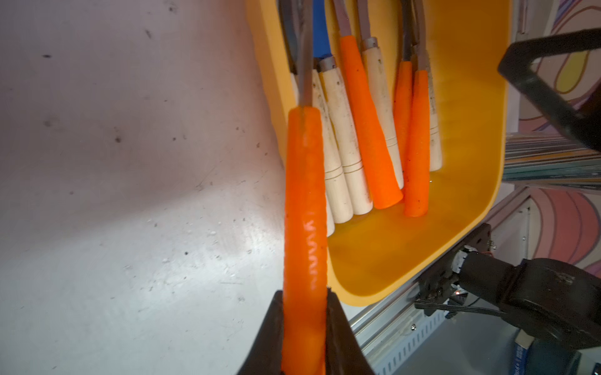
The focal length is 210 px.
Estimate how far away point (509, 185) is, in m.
0.42
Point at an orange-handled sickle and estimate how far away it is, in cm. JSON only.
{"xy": [305, 240], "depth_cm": 7.3}
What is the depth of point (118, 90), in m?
0.13
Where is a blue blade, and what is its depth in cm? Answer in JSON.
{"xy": [322, 51], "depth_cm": 17.1}
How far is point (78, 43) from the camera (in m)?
0.12
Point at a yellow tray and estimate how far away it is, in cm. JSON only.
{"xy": [382, 246], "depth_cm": 20.4}
